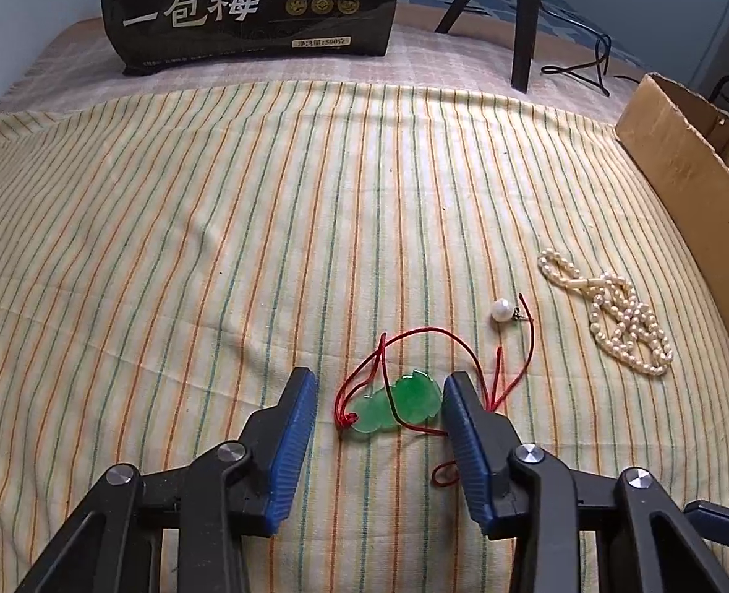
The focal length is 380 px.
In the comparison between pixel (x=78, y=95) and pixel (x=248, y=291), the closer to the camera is pixel (x=248, y=291).
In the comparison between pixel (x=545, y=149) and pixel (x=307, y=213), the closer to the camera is pixel (x=307, y=213).
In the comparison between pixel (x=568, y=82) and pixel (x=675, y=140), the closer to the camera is pixel (x=675, y=140).
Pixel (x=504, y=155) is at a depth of 19.9 centimeters.
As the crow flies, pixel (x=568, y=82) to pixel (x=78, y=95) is 45.1 centimeters.
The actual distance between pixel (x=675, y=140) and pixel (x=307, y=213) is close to 23.2 centimeters.
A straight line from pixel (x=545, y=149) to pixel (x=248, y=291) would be 19.2 centimeters long.
